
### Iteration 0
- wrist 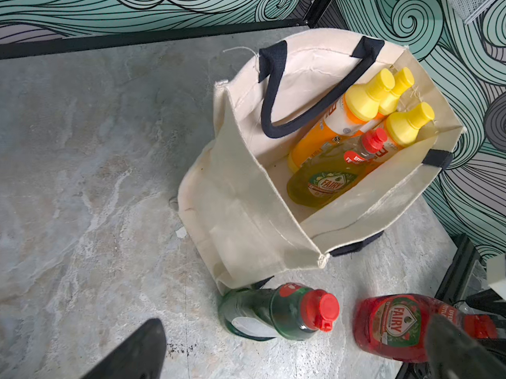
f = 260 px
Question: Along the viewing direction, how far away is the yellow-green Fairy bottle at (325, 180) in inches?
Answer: The distance from the camera to the yellow-green Fairy bottle at (325, 180) is 16.6 in.

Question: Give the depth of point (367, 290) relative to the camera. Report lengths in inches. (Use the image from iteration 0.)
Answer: The picture puts point (367, 290) at a depth of 18.8 in.


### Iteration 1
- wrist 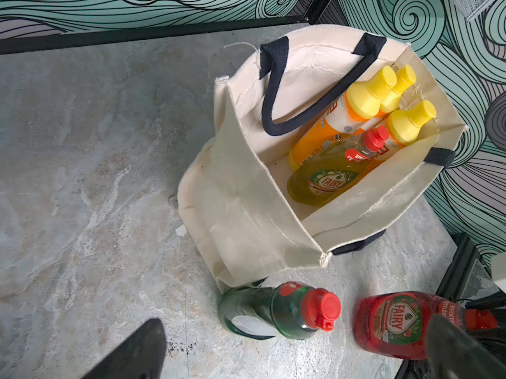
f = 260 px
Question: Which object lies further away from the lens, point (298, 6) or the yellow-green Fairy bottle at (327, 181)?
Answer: Ranking point (298, 6) and the yellow-green Fairy bottle at (327, 181) by depth, the farther comes out as point (298, 6).

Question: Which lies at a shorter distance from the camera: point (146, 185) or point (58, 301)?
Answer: Looking at point (146, 185) and point (58, 301), the camera sits closer to point (58, 301).

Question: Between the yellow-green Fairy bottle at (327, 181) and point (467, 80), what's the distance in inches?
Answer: The vector from the yellow-green Fairy bottle at (327, 181) to point (467, 80) has a length of 17.4 in.

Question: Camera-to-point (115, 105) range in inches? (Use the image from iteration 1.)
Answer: Seen from the camera, point (115, 105) lies at a depth of 16.9 in.

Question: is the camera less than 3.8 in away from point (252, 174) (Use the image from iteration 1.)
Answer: No


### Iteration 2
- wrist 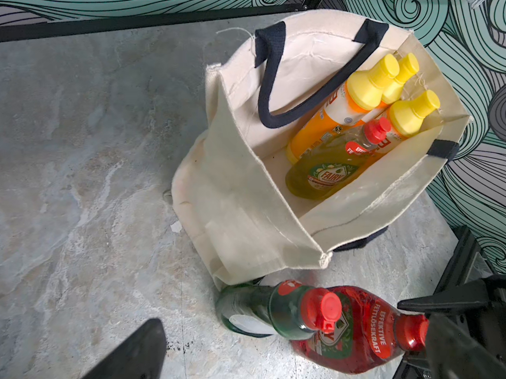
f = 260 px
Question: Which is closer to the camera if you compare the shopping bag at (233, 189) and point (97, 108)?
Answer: In this photo, of the shopping bag at (233, 189) and point (97, 108), the one closer to the camera is the shopping bag at (233, 189).

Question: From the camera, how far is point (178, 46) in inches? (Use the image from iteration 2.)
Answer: Point (178, 46) is at a depth of 19.3 in.

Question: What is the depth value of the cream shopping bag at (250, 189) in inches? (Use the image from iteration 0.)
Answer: Relative to the camera, the cream shopping bag at (250, 189) sits at a depth of 8.4 in.

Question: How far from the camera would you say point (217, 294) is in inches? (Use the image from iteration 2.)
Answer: Along the camera's viewing axis, point (217, 294) is 14.9 in out.

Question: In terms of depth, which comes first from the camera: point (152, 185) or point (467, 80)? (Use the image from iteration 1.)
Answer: Between point (152, 185) and point (467, 80), the lens is nearest to point (152, 185).

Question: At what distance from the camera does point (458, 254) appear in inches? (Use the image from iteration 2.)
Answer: The picture puts point (458, 254) at a depth of 23.3 in.

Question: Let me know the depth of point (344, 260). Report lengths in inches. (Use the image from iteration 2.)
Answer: The depth at point (344, 260) is 18.3 in.

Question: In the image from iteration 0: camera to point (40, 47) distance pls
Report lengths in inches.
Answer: Along the camera's viewing axis, point (40, 47) is 17.1 in out.

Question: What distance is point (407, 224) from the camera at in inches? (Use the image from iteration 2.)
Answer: The z-distance from the camera to point (407, 224) is 22.1 in.

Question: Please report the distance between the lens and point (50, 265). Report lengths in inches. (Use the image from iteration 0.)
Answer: From the lens, point (50, 265) is about 13.5 in away.

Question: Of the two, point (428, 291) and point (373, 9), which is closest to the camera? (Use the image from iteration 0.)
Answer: Looking at point (428, 291) and point (373, 9), what sits nearer the lens is point (428, 291).

